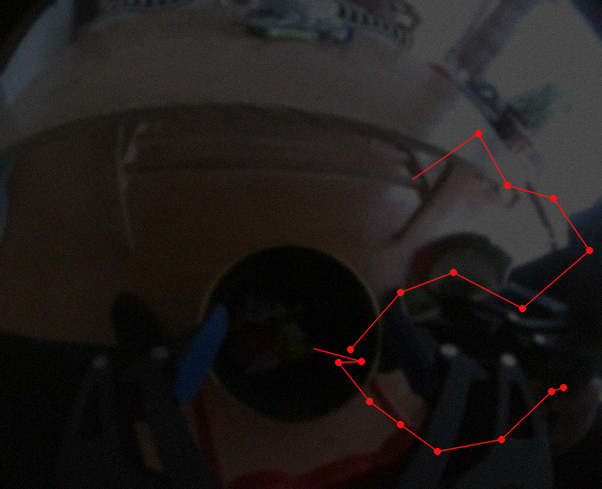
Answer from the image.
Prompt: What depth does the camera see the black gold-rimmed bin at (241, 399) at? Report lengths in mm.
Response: 226 millimeters.

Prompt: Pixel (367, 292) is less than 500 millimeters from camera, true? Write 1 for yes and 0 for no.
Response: 1

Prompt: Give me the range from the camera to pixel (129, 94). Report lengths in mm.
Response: Maybe 118 millimeters.

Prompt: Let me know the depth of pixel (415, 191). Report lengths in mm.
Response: About 859 millimeters from the camera.

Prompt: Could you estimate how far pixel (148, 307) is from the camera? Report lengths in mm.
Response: 429 millimeters, roughly.

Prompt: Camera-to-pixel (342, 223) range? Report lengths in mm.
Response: About 675 millimeters.

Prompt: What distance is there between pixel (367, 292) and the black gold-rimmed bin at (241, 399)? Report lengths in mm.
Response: Estimated: 222 millimeters.

